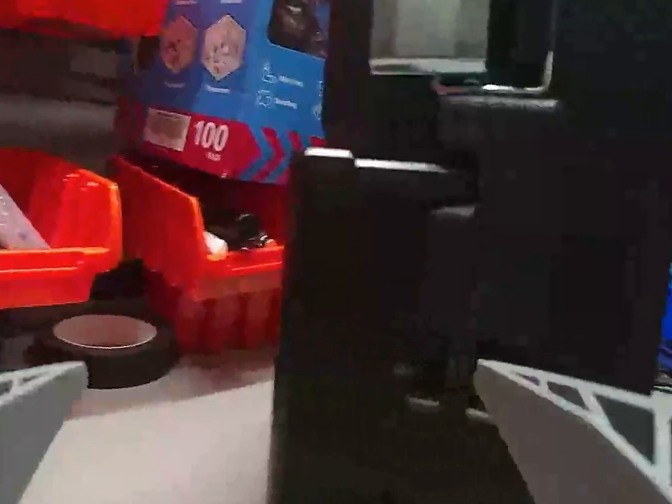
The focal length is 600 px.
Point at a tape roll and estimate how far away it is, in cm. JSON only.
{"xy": [123, 349], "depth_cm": 43.8}
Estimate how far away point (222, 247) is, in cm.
40.0
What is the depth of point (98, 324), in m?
0.490
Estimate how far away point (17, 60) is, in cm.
45.9
